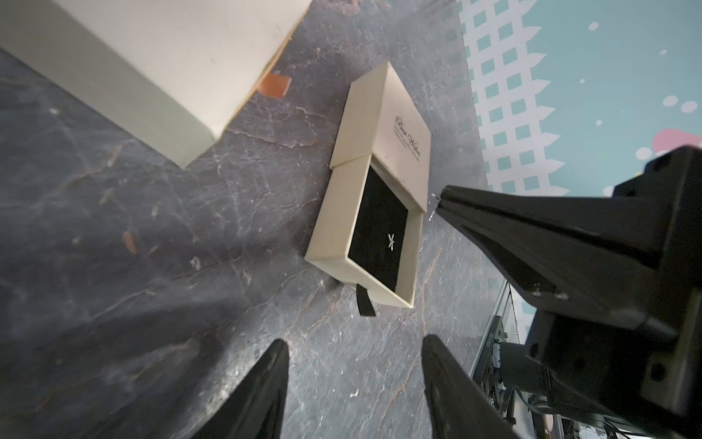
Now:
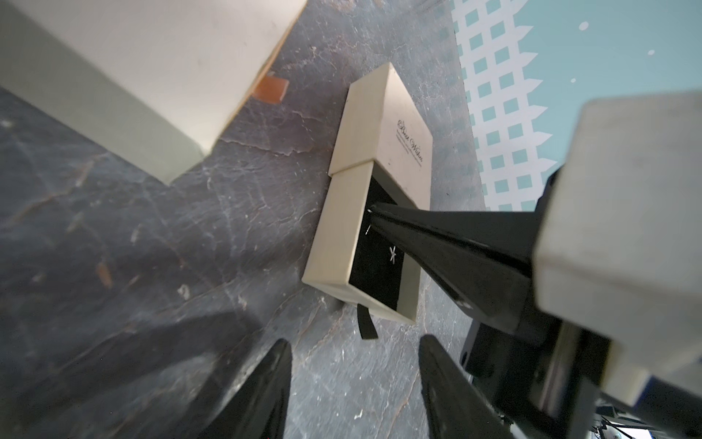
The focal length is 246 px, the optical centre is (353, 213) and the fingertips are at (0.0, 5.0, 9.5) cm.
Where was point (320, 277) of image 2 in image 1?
[323, 254]
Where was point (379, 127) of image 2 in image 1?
[377, 123]
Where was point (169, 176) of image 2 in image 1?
[184, 160]
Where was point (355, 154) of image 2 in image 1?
[354, 148]
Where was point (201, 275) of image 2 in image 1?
[210, 250]
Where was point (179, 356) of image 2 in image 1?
[191, 318]
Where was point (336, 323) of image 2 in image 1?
[334, 306]
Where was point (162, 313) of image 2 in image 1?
[177, 280]
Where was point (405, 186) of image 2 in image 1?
[402, 179]
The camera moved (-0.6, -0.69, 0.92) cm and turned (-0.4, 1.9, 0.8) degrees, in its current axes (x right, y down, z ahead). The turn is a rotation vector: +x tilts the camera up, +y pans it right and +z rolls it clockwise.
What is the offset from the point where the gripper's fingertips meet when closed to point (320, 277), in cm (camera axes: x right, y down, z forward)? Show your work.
In image 1: (323, 254)
Lens distortion: small, but non-square pixels can throw off triangulation
Depth ≈ 12.1 cm
Right of the camera ≈ -1.6 cm
Down from the camera ≈ 2.9 cm
Offset = (right, down, depth) - fingertips = (-1.6, 2.9, 12.1) - (0.0, 5.0, 9.5) = (-1.6, -2.1, 2.6) cm
Is that point where the fingertips would close? no
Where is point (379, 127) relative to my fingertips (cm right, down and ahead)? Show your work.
In image 1: (377, 123)
Lens distortion: small
Corrected for the turn = (377, 123) rotated by (0.4, -1.9, -0.8) degrees = (368, 121)
Parallax in x = 368 - 379 = -11 px
Pixels from centre = 368 - 353 = 15 px
Depth = (focal length · move right - pixels from centre · move ahead) / parallax = (246 · (-0.6) - 15 · 0.92) / (-11) = (-147.6 - 13.8) / (-11) = -161.4 / (-11) = 14.7 cm
Right of the camera ≈ 1.5 cm
Down from the camera ≈ -4.8 cm
Offset = (right, down, depth) - fingertips = (1.5, -4.8, 14.7) - (0.0, 5.0, 9.5) = (1.5, -9.8, 5.2) cm
Is that point where the fingertips would close? no
